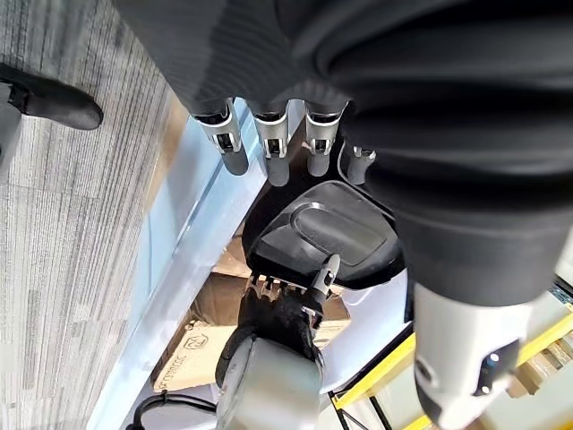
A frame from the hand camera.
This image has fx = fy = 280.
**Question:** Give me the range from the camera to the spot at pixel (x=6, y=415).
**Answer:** 99.1 cm.

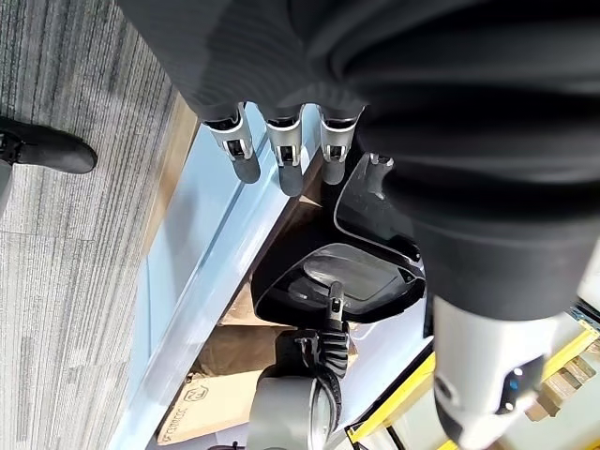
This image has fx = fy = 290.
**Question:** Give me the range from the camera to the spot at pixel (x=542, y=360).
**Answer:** 6.8 cm.

